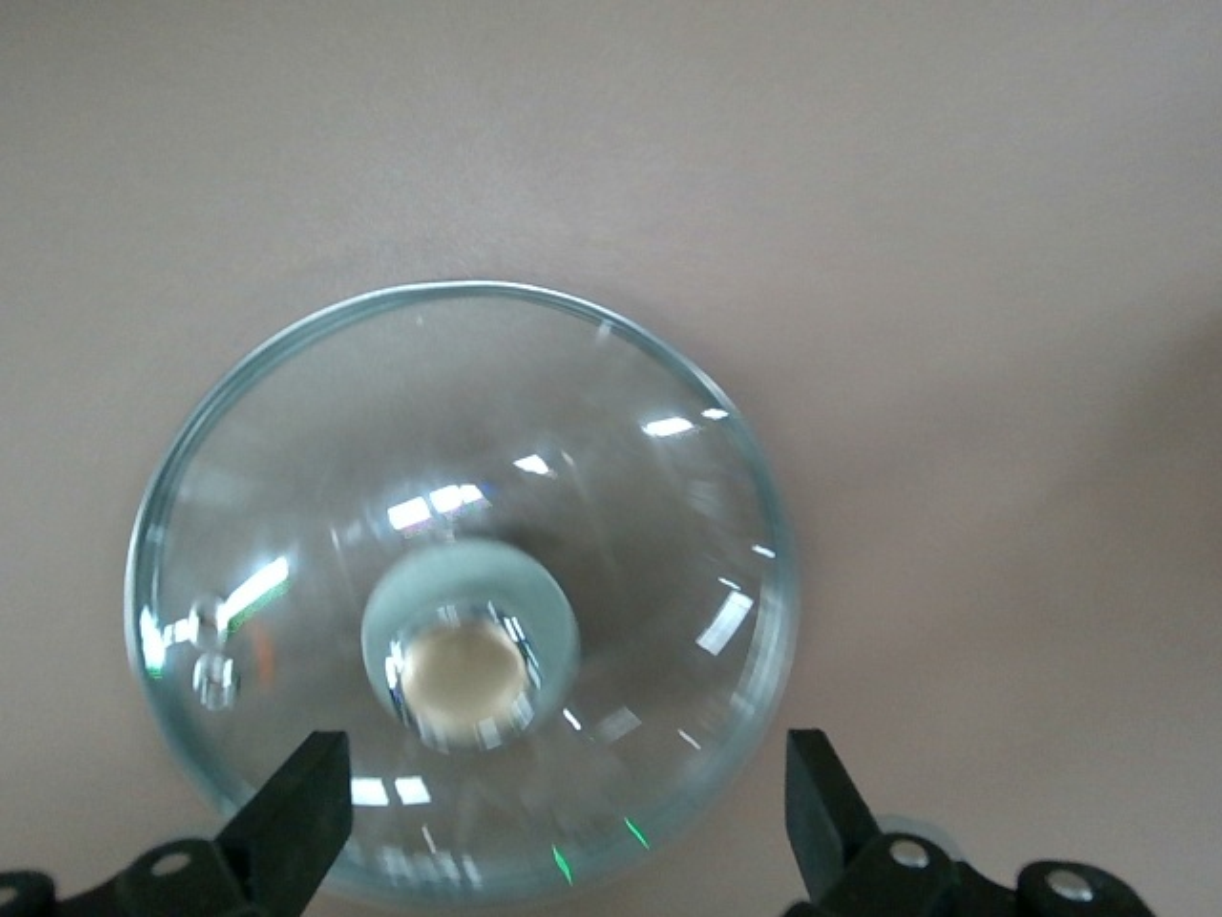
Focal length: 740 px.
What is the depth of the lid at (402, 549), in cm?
27.7
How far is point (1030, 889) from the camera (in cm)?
9.5
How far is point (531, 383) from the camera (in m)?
0.27
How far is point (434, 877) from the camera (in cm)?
28.5
